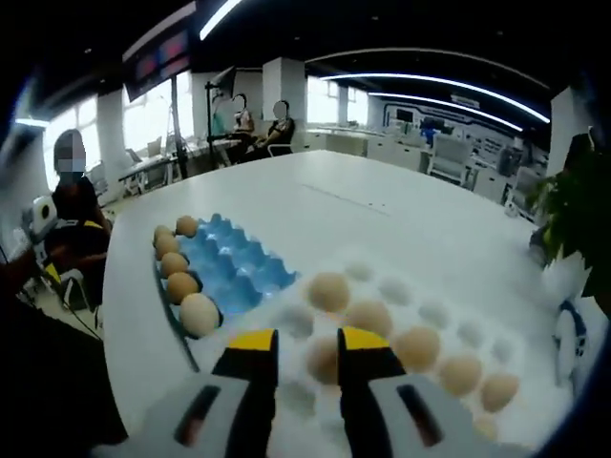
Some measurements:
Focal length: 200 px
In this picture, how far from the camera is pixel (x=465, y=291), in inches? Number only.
9.2
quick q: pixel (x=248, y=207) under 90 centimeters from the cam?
yes
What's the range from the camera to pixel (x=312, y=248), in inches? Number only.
13.1
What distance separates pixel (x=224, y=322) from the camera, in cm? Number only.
17.1
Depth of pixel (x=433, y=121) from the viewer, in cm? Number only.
386.6
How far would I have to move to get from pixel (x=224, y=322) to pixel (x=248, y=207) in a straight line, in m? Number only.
0.339
